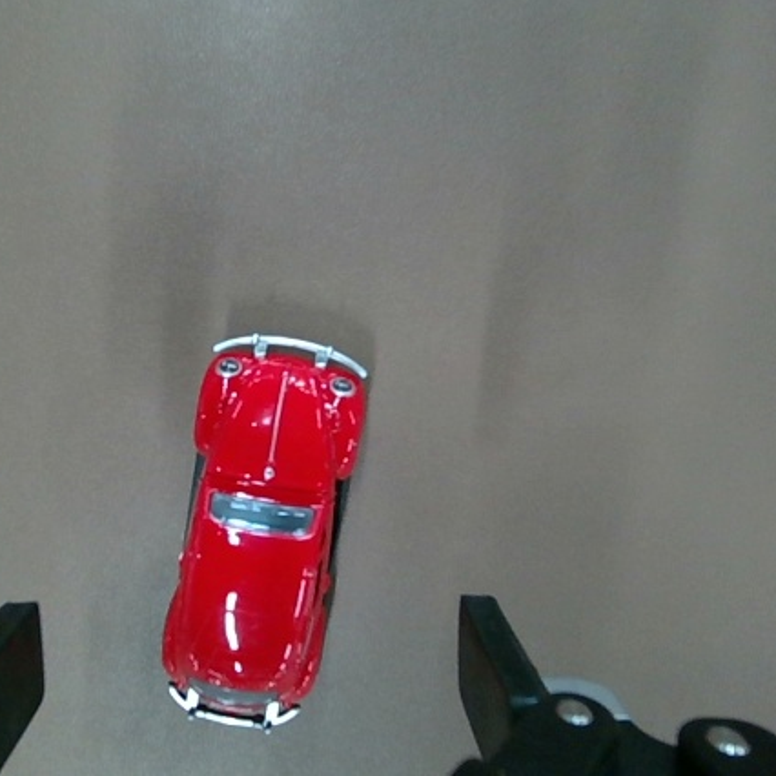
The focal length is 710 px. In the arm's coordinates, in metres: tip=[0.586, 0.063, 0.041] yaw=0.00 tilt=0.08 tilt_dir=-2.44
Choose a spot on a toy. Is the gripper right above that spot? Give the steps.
Toy: pixel (263, 530)
Where the gripper would land: (261, 587)
Offset right in the picture ≈ 0.001 m
Offset up in the picture ≈ 0.015 m
Picture right, in the arm's axes = (cos(yaw), sin(yaw)) = (cos(0.00), sin(0.00)) = (1.000, 0.000)
Picture up, in the arm's axes = (-sin(yaw), cos(yaw)) = (0.000, 1.000)
Move = offset right × picture right + offset up × picture up = 0.001 × (1.000, 0.000) + 0.015 × (0.000, 1.000) = (0.001, 0.015) m
Goal = tip + move = (0.586, 0.063) + (0.001, 0.015) = (0.587, 0.078) m
Distance to move = √(0.001² + 0.015²) = 0.015 m
Lined up (within 0.02 m)? 0.015 < 0.02, so yes
